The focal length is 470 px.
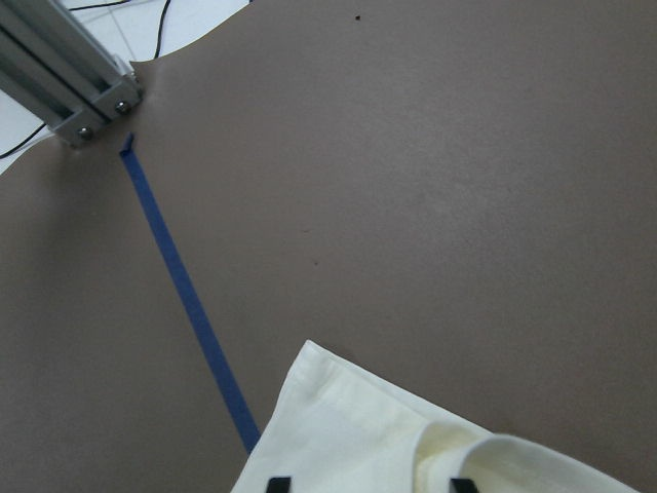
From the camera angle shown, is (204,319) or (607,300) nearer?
(607,300)

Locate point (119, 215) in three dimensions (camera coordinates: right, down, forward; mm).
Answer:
(-141, -20, 319)

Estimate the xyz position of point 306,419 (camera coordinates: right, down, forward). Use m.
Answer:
(-0.011, 0.085, 0.231)

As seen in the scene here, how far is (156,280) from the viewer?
0.949 feet

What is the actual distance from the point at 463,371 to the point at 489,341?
0.018m

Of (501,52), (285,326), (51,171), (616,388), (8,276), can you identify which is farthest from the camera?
(51,171)

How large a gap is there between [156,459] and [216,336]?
69mm

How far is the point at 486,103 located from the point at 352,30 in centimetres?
11.0

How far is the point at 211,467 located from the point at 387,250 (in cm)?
14.2

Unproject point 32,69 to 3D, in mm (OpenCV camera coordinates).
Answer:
(-184, -109, 293)

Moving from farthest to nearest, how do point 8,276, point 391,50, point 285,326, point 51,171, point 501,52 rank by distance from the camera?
1. point 51,171
2. point 8,276
3. point 391,50
4. point 501,52
5. point 285,326

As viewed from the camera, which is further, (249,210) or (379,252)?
(249,210)

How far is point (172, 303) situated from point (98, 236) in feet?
0.271

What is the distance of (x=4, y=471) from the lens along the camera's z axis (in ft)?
0.886

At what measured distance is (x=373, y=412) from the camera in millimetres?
223

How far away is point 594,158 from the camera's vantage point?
0.239m

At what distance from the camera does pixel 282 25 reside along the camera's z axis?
34.2 cm

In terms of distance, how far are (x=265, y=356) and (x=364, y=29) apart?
22.2cm

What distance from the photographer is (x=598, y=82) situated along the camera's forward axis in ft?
0.834

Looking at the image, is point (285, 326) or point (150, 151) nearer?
point (285, 326)

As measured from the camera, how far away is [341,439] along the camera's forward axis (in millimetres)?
222

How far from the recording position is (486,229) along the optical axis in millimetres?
242

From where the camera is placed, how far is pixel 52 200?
34.2 cm
